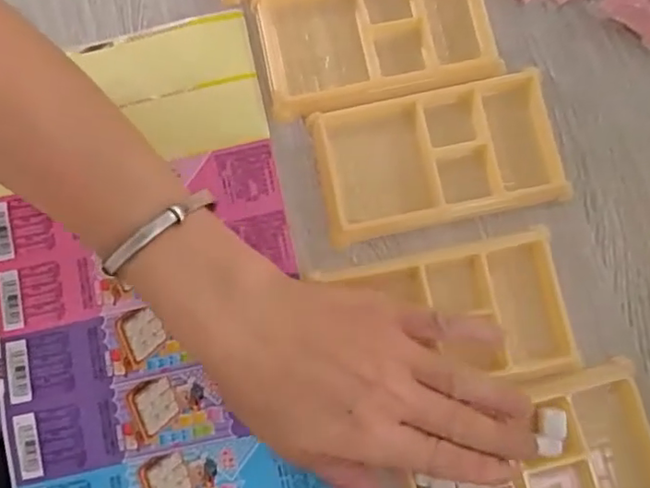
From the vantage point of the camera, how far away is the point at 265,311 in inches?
9.91

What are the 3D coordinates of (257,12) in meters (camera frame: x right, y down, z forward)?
(-0.041, -0.141, 0.353)

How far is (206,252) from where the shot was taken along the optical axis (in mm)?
255

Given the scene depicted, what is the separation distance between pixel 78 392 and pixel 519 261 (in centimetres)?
25.3

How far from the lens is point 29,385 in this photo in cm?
31.7

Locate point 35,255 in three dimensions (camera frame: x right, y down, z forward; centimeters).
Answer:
(-16.5, 0.6, 33.0)

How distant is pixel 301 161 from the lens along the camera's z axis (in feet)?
1.103

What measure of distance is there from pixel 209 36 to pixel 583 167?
23.4 cm

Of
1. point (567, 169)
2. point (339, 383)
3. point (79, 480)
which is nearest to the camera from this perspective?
point (339, 383)

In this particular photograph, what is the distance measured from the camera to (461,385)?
10.99 inches

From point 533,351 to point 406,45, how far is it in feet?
0.635

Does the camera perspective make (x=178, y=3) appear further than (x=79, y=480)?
Yes

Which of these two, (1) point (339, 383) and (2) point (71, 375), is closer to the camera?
(1) point (339, 383)

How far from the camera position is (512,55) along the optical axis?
0.359m

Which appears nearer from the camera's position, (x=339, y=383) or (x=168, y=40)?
(x=339, y=383)

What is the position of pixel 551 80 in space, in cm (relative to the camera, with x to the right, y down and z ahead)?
(13.6, -9.8, 34.7)

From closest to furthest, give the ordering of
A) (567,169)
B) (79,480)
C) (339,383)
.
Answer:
(339,383) → (79,480) → (567,169)

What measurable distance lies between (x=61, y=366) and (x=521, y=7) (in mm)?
345

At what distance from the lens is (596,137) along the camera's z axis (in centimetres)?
34.7

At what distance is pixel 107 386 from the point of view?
316 mm

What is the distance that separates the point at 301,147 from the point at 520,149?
13.0 centimetres

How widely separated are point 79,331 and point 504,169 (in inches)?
10.34

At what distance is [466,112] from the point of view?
338 millimetres
